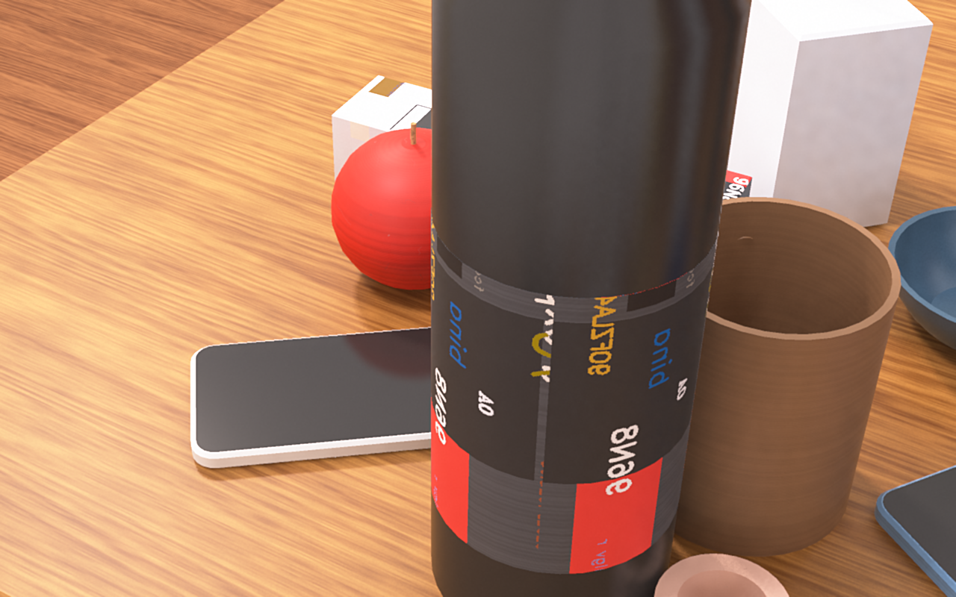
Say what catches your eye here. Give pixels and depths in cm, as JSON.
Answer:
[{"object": "phone", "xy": [311, 398], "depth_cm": 59.8}]

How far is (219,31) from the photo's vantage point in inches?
99.06

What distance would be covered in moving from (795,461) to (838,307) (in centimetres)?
7.2

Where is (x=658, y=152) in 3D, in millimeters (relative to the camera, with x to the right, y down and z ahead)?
(48, -39, 388)

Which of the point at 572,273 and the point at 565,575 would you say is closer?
the point at 572,273

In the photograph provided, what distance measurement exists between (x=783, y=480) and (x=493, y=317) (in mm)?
152

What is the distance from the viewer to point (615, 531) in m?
0.48

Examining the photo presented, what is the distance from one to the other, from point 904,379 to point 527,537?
0.23 meters

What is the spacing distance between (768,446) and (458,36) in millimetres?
205

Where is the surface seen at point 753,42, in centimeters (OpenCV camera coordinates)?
(12.8, -12.0, 68.1)

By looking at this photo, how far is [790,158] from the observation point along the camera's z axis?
26.62 inches

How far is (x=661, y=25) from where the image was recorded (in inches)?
14.46

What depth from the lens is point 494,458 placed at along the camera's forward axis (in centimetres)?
46.0

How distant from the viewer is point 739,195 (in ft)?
2.19

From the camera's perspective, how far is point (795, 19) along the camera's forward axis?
65.0cm

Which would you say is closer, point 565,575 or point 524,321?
point 524,321

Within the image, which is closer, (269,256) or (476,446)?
(476,446)

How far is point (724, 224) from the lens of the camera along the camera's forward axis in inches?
21.65
